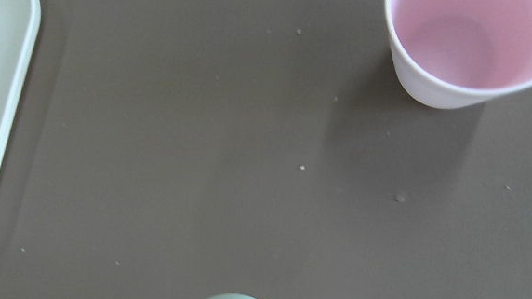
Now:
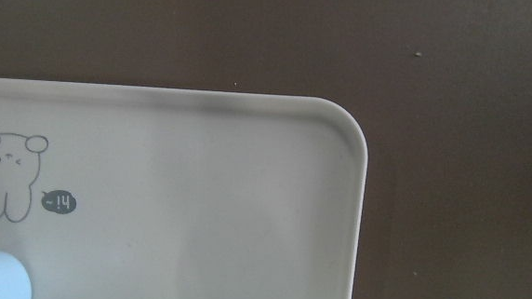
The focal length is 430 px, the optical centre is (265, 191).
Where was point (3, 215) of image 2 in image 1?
out of view
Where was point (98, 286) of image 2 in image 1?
out of view
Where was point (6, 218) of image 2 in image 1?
out of view
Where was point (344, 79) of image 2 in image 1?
out of view
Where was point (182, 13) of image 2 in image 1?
out of view
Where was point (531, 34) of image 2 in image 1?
out of view
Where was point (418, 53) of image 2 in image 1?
out of view
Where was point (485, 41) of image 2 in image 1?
out of view
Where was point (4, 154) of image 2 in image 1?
out of view
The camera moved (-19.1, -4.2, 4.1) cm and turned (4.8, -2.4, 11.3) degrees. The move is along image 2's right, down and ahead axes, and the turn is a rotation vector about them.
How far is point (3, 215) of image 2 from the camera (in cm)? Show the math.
Same point in image 1: out of view, so can't triangulate
Depth by eye ≈ 34.0 cm
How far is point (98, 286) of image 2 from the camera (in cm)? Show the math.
Same point in image 1: out of view, so can't triangulate
Depth by eye ≈ 31.5 cm
